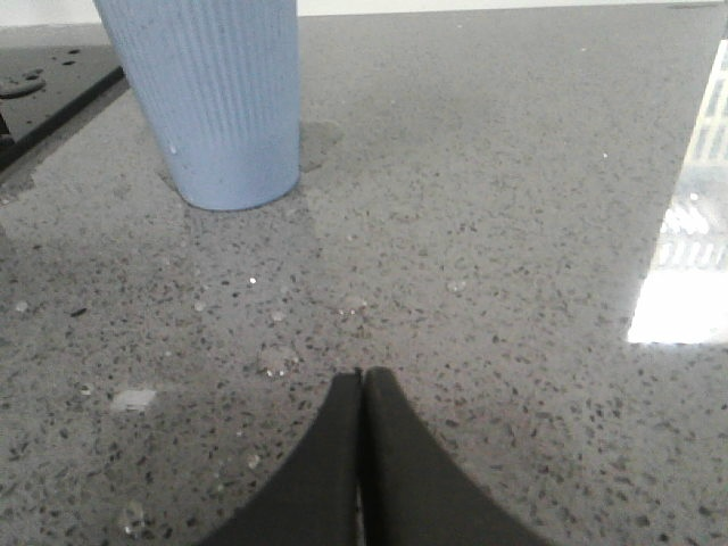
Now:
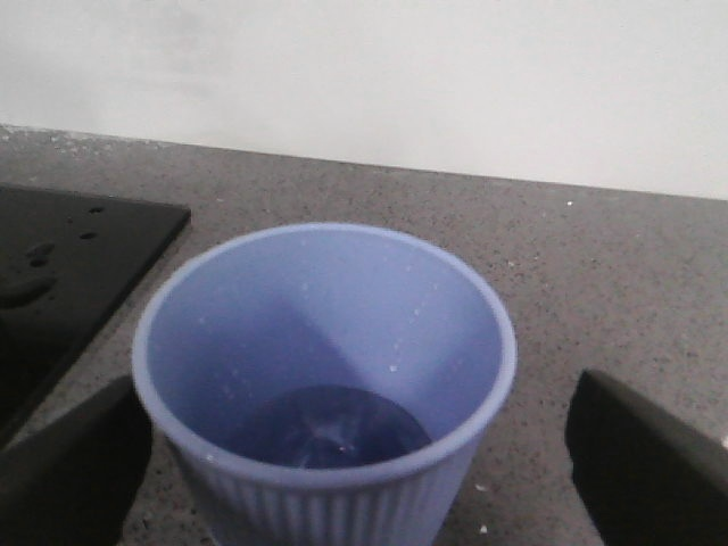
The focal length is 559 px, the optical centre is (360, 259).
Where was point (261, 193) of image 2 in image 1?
hidden
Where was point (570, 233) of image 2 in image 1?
[462, 33]
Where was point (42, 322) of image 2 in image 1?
[36, 100]
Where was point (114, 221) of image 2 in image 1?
[88, 56]
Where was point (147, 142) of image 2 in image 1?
hidden
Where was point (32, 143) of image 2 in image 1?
[20, 33]
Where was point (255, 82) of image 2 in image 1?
out of view
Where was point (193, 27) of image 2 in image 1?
out of view
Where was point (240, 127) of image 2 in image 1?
out of view
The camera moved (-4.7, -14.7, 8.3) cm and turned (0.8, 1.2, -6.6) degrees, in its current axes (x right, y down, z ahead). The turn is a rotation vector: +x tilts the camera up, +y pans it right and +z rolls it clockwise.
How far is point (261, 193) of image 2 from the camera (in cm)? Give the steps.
In image 1: hidden, so can't triangulate
Depth by eye ≈ 38.9 cm
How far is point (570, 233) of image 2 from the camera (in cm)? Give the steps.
In image 1: (462, 33)
Lens distortion: small
Corrected for the turn = (462, 33) rotated by (-0.8, -1.2, 6.6) degrees = (474, 55)
Disparity in y = 55 - 233 = -178 px
Pixels from centre = 55 - 259 = -204 px
Depth = (focal length × move down - pixels from centre × move ahead) / disparity = (559 × (-14.7) - (-204) × 8.3) / (-178) = (-8217.3 - (-1693.2)) / (-178) = -6524.1 / (-178) = 36.7 cm
